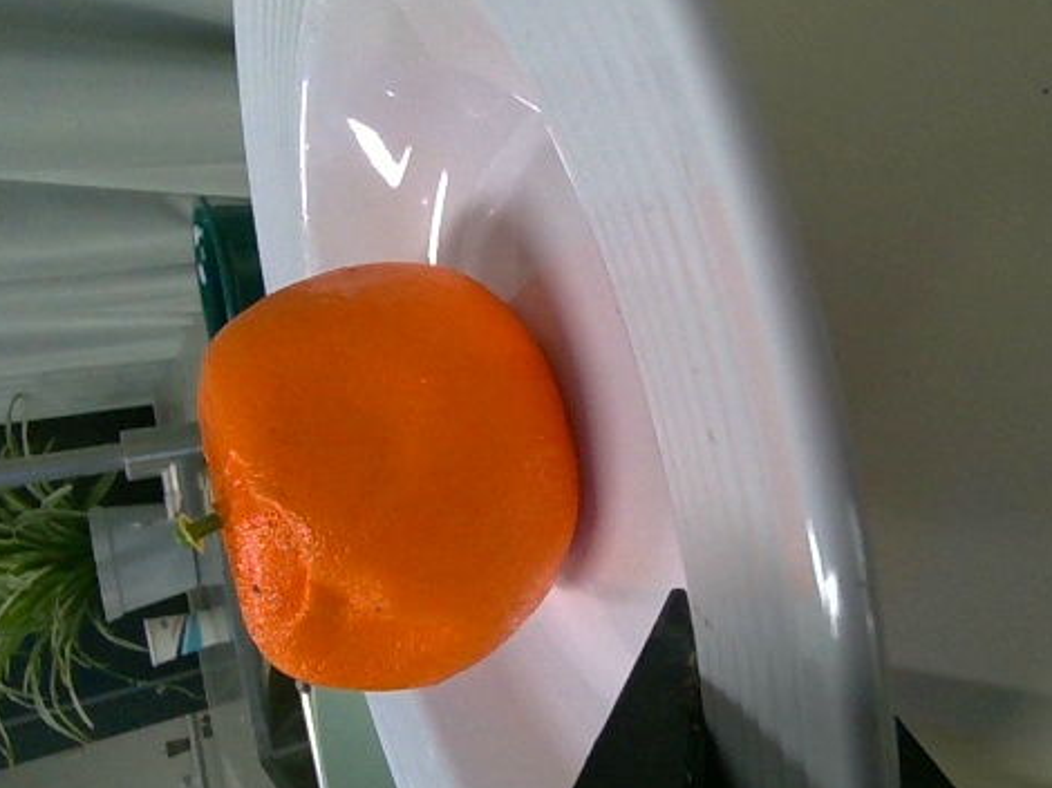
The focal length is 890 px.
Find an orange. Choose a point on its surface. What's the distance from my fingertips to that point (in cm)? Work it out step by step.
Where the fingertips would meet: pixel (704, 612), depth ≈ 10.0 cm
Orange: pixel (388, 439), depth ≈ 12.7 cm
Ahead = object depth − fingertip depth = 12.7 − 10.0 = 2.7 cm
Right of the fingertips ≈ -4.3 cm
Down from the fingertips ≈ -1.8 cm
Distance = √(ahead² + right² + down²) = √(2.7² + (-4.3)² + (-1.8)²) = 5.4 cm
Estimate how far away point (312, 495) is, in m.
0.124
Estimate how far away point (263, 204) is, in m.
0.220
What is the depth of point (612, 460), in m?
0.147
